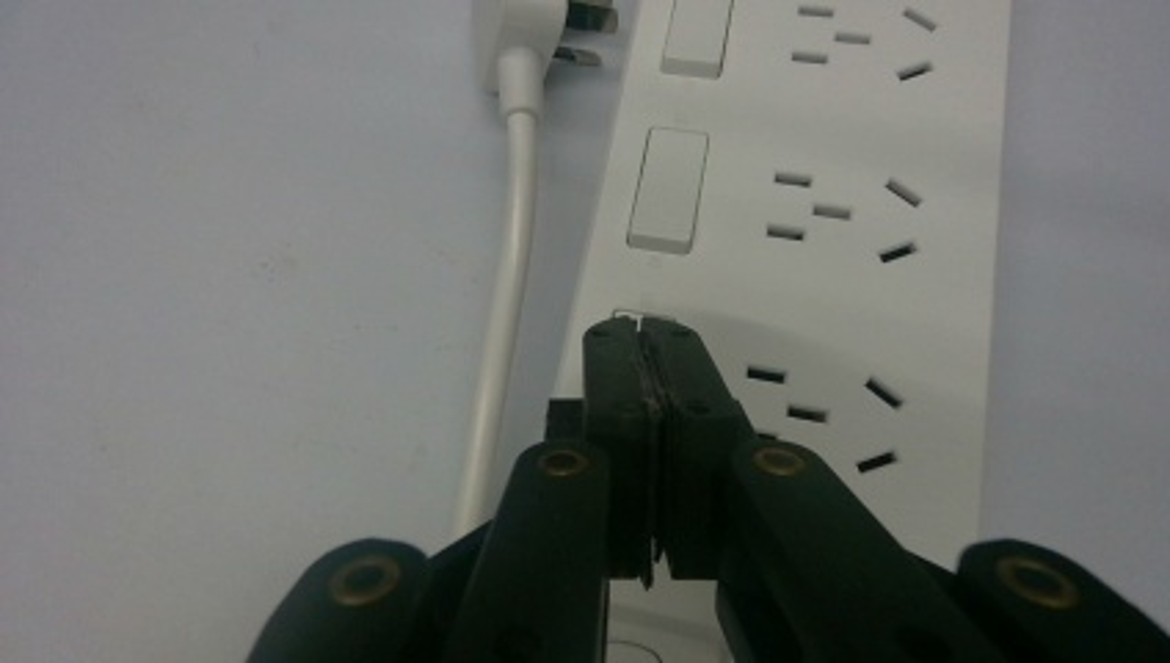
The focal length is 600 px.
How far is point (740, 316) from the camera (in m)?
0.126
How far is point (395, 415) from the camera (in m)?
0.155
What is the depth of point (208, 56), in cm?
18.9
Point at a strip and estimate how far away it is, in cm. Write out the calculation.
Pixel: (884, 136)
Endpoints: (586, 258), (991, 284)
Apparent span = sqrt((991 - 586)^2 + (284 - 258)^2) = 406 px
Physical span ≈ 8.4 cm
Distance = focal length * physical span / apparent span = 600 * 8.4 / 406 = 12.4 cm
